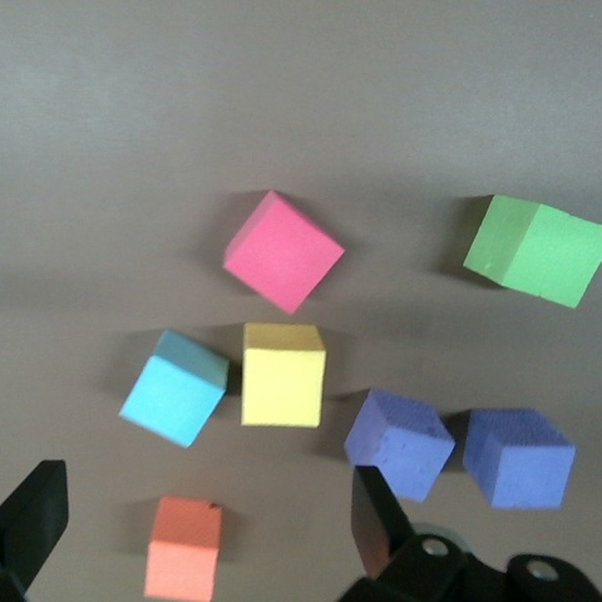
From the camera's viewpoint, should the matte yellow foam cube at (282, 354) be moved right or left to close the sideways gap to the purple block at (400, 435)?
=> right
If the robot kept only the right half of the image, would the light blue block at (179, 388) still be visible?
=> no
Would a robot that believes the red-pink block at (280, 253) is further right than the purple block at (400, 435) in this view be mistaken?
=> yes
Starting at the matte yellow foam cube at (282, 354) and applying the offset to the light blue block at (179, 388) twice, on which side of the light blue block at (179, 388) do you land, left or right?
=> left
